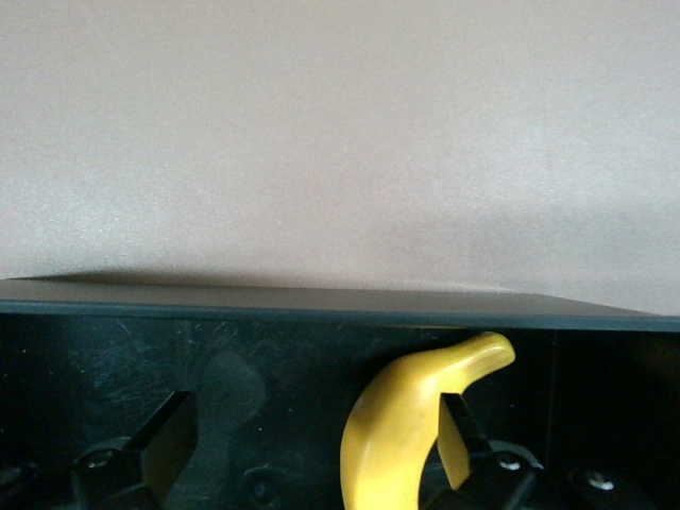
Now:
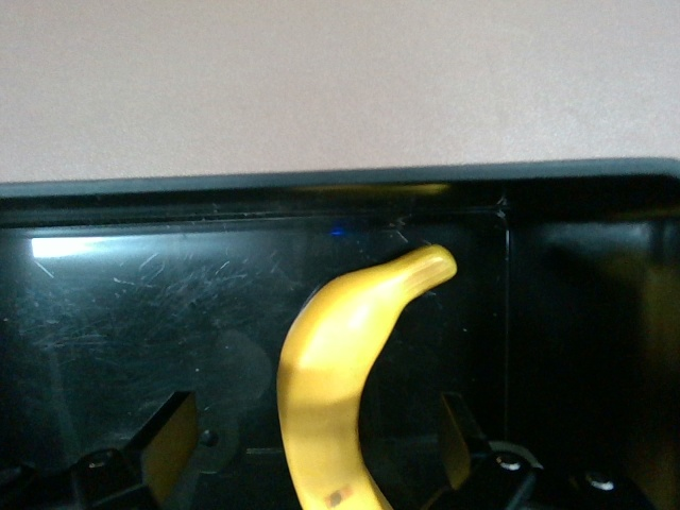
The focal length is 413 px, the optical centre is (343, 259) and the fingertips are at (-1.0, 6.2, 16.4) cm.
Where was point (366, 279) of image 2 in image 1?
[432, 363]
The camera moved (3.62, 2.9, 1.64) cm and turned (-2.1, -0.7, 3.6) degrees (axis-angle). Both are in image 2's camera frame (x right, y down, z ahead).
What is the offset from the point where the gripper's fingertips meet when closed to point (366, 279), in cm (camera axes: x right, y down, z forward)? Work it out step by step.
In image 1: (432, 363)
Lens distortion: small
With the camera's turn undone = (432, 363) rotated by (2.1, 0.7, -3.6) degrees = (442, 341)
Parallax in x = 442 − 366 = 76 px
Pixels from centre = 442 − 343 = 99 px
Depth = (focal length × move right − pixels from centre × move ahead) ÷ parallax = (413 × 3.62 − 99 × 1.64) ÷ 76 = (1495.06 − 162.36) ÷ 76 = 1332.7 ÷ 76 = 17.5 cm
Right of the camera = (x − centre x) × depth ÷ focal length = (366 − 343) × 17.5 ÷ 413 = 1.0 cm
Down from the camera = (y − centre y) × depth ÷ focal length = (279 − 259) × 17.5 ÷ 413 = 0.8 cm
From the fingertips = (right, down, depth) − fingertips = (1.0, 0.8, 17.5) − (-1.0, 6.2, 16.4) = (2.0, -5.4, 1.1) cm
Is that point where the fingertips would close? no
